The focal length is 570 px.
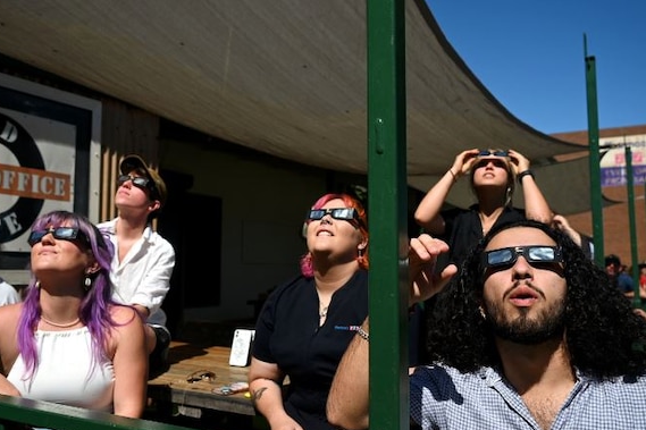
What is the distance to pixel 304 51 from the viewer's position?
376 centimetres

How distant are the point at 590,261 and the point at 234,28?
8.24ft

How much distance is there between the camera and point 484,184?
8.09ft

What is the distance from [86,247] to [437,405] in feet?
4.66

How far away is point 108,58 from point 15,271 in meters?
1.73

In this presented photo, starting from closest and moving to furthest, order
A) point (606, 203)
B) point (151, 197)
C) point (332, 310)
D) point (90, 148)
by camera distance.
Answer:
point (332, 310)
point (151, 197)
point (90, 148)
point (606, 203)

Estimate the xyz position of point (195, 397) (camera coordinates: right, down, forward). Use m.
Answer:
(-0.54, 0.78, 2.40)

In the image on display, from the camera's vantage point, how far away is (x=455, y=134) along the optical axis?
554cm

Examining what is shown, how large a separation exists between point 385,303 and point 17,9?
10.3ft

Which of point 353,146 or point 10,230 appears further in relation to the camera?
point 353,146

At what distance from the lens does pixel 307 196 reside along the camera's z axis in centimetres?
1013

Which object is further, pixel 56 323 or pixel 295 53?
pixel 295 53

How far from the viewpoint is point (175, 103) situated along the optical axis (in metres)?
4.90

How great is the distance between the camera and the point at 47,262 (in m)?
2.06

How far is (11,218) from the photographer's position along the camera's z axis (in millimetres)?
4094

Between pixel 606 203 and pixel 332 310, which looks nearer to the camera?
pixel 332 310

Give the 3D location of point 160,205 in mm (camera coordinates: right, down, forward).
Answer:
(-925, -51, 3216)

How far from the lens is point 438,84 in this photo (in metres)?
4.27

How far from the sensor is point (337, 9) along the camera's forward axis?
3284 mm

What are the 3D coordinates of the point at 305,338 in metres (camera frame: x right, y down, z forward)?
(-0.06, 0.43, 2.01)

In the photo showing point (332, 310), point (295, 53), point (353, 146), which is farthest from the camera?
point (353, 146)

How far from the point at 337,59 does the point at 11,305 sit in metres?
2.58

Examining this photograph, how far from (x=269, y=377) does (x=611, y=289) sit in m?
1.17
